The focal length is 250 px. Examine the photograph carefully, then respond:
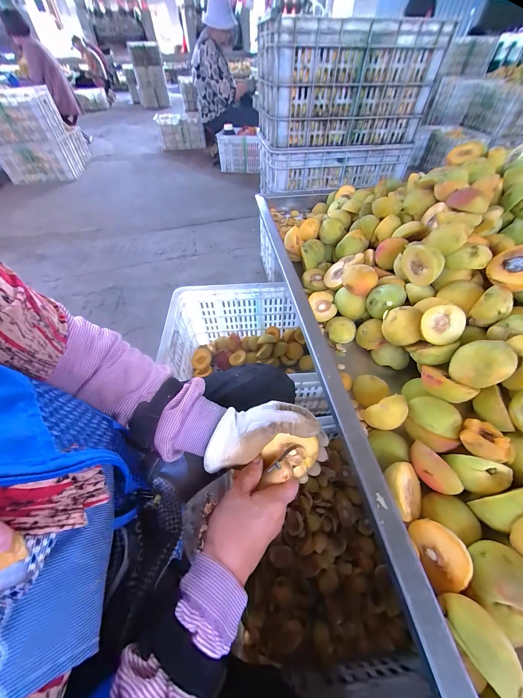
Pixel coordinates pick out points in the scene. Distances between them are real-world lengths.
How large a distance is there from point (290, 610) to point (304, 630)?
0.098 feet

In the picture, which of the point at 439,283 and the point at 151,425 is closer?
the point at 151,425

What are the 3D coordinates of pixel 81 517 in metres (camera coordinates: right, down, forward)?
(-0.109, 0.102, 0.156)

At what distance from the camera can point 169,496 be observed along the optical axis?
0.30 m

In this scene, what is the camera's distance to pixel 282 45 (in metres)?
0.66

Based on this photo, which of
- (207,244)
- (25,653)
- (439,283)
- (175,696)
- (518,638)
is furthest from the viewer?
(207,244)

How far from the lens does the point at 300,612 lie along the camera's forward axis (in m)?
0.42

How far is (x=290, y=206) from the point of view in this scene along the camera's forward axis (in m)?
0.83

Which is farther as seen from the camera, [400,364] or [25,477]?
[400,364]

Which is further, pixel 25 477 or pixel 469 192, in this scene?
pixel 469 192

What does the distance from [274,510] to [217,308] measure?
0.68 metres

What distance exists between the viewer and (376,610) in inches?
16.14

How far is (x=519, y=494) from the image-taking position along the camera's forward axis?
0.817 ft

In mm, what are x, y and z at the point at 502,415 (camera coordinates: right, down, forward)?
(286, 79, 297)

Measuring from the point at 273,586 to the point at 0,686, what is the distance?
42.3 cm

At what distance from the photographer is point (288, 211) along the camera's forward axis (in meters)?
0.84

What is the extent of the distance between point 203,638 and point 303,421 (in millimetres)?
177

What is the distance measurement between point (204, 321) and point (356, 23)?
911 millimetres

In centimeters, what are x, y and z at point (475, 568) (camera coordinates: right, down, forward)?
(19.9, 20.3, 23.6)

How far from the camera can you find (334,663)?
0.39 metres

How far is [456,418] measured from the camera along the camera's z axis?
30.7cm

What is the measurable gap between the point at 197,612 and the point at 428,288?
0.49 meters

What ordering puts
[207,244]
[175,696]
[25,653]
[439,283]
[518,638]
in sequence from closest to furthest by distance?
1. [25,653]
2. [175,696]
3. [518,638]
4. [439,283]
5. [207,244]
